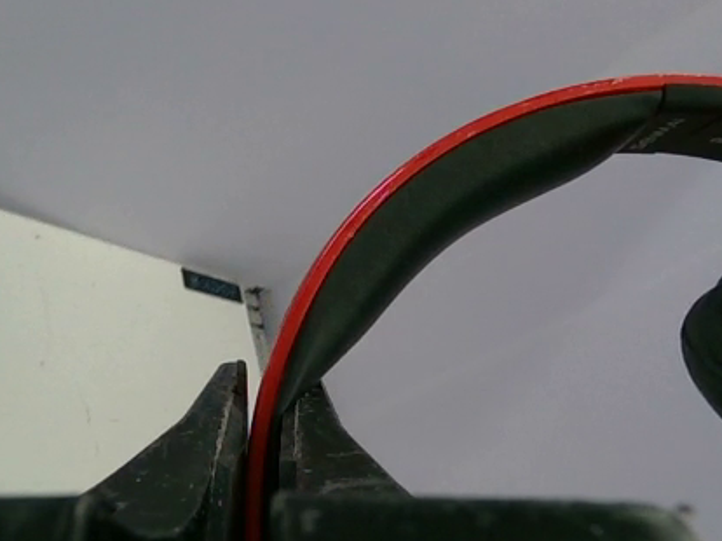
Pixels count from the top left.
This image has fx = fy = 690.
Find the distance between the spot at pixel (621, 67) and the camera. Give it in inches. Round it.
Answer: 31 inches.
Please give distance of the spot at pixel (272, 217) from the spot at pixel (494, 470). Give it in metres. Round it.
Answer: 0.41 metres.
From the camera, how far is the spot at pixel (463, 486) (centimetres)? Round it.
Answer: 80 centimetres.
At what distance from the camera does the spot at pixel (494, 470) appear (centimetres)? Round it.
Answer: 79 centimetres.
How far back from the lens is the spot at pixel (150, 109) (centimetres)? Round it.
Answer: 67 centimetres.
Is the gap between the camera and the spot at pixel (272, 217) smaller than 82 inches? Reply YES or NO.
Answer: YES.
